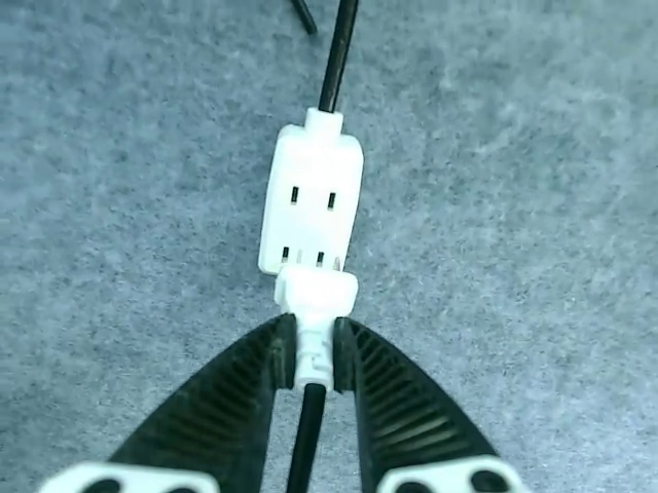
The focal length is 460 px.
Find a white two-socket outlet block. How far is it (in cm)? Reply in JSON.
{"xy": [314, 187], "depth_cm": 14.9}
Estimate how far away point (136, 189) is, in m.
0.169
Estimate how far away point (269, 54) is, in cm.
15.0
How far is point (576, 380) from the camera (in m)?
0.204
